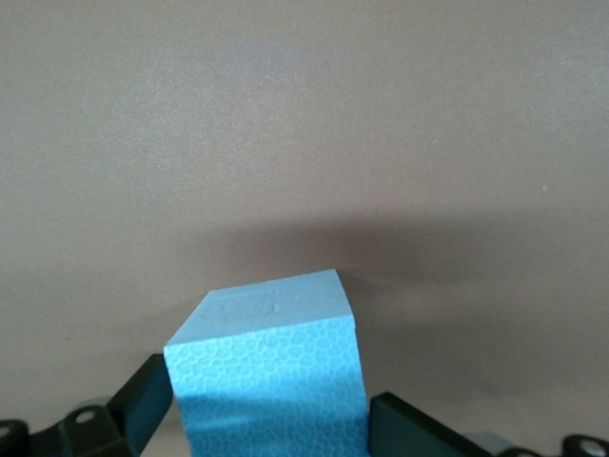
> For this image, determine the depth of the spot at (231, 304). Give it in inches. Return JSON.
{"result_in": 5.8}
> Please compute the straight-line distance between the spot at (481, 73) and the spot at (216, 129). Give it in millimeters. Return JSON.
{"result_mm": 121}
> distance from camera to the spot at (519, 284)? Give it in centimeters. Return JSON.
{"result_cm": 17.4}
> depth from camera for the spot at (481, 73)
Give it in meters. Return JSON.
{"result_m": 0.163}
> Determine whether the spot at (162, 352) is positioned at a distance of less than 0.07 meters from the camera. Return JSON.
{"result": false}
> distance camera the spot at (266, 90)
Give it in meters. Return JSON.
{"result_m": 0.162}
